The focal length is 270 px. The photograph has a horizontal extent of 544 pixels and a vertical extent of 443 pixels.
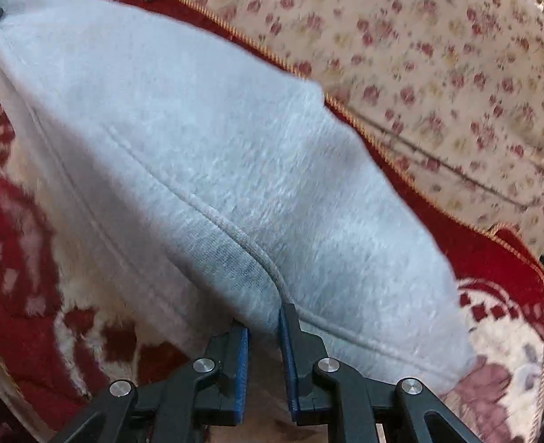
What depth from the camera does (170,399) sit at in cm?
5.7

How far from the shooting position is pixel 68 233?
0.146 meters

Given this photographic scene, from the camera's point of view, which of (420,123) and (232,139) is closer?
(232,139)

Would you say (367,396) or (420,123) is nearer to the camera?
(367,396)

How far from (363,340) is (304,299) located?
0.038 m

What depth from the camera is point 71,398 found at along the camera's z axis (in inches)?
4.02

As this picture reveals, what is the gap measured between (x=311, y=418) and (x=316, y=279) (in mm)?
75

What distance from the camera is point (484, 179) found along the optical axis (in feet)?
1.174

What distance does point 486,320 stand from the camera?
26.0cm

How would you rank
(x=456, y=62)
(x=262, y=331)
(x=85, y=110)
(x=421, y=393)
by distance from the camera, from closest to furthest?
(x=421, y=393), (x=262, y=331), (x=85, y=110), (x=456, y=62)

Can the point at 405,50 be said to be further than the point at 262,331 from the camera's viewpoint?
Yes

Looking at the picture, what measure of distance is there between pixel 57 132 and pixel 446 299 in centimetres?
27.4

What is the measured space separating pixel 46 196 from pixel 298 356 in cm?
19.6

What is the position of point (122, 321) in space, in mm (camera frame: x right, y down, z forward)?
(-90, 59, 138)

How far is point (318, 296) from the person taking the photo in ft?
0.414

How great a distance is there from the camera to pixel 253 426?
142 millimetres

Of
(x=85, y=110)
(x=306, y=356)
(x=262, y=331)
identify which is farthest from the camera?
(x=85, y=110)

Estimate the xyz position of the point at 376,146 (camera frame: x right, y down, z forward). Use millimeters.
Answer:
(167, -121, 401)

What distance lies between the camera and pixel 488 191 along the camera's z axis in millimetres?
358

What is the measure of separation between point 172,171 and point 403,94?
39.8cm

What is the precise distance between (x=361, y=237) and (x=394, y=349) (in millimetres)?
68

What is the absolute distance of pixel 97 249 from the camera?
13.1 cm

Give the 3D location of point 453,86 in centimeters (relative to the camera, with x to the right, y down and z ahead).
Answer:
(31.1, -23.7, 34.8)
